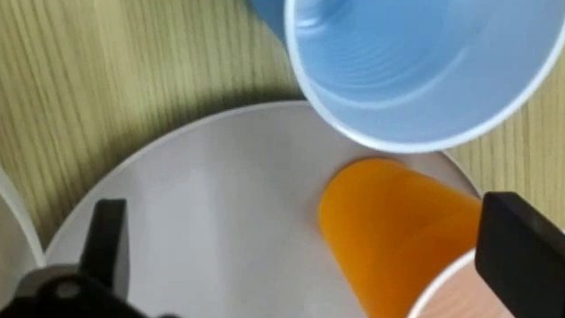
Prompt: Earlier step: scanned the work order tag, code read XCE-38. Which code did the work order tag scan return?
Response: The work order tag scan returned XCE-38.

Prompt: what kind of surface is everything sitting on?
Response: Light wood-grain surface

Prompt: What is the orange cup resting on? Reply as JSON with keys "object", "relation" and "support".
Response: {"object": "orange cup", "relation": "on", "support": "plate"}

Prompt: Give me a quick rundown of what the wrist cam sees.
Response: A pale round plate sits on a wood-grain surface with an orange cup lying on its side on it. A blue cup with a white rim is at the top right, overlapping the plate's edge in view. Black gripper fingers show at the lower left and right, and part of a whitish object is cut off at the left edge.

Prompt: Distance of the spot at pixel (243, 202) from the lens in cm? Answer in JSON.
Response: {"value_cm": 33.2}

